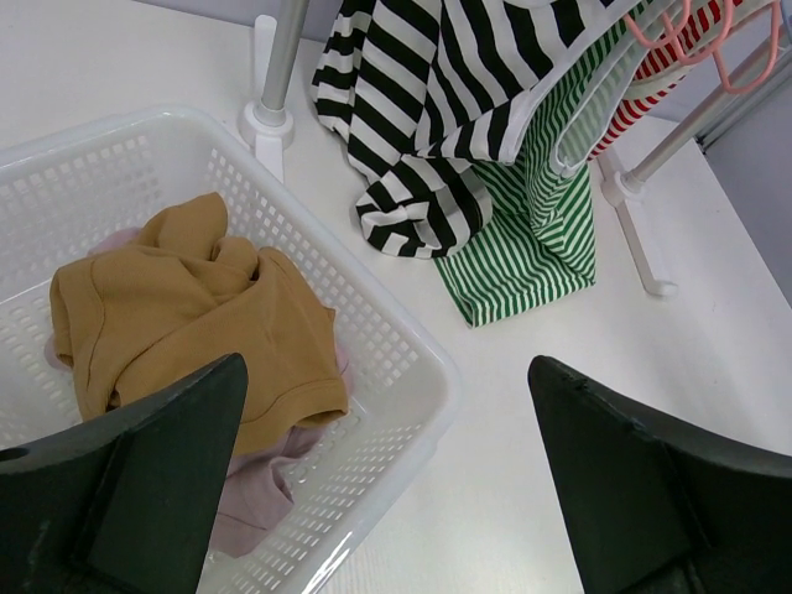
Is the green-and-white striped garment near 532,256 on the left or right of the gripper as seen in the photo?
Right

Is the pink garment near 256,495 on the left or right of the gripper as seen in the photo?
Left

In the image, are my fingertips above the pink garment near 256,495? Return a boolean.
True

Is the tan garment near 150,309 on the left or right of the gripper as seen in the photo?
Left

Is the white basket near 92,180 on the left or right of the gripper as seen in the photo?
Left

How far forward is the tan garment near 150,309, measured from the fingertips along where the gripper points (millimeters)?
97 mm

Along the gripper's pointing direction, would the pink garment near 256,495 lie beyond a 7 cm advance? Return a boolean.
False

